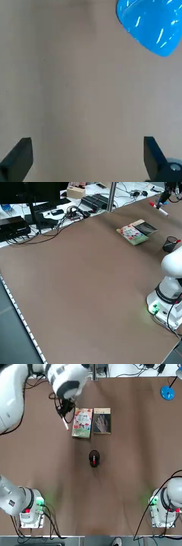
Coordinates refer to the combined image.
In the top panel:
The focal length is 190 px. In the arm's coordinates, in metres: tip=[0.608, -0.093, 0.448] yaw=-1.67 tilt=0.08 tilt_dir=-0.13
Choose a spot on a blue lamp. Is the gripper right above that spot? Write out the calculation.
Blue lamp: pixel (163, 12)
Spot straight below the gripper: (97, 84)
Offset right in the picture: about 0.098 m
Offset up in the picture: about 0.133 m
Picture right, in the arm's axes = (cos(yaw), sin(yaw)) = (cos(-1.67), sin(-1.67)) = (-0.099, -0.995)
Picture up, in the arm's axes = (-sin(yaw), cos(yaw)) = (0.995, -0.099)
Move = offset right * picture right + offset up * picture up = 0.098 * (-0.099, -0.995) + 0.133 * (0.995, -0.099) = (0.123, -0.111) m
Target = tip + move = (0.608, -0.093) + (0.123, -0.111) = (0.731, -0.204) m
Length of the move = sqrt(0.123^2 + (-0.111)^2) = 0.166 m
Lined up (within 0.02 m)? 0.166 >= 0.02, so no
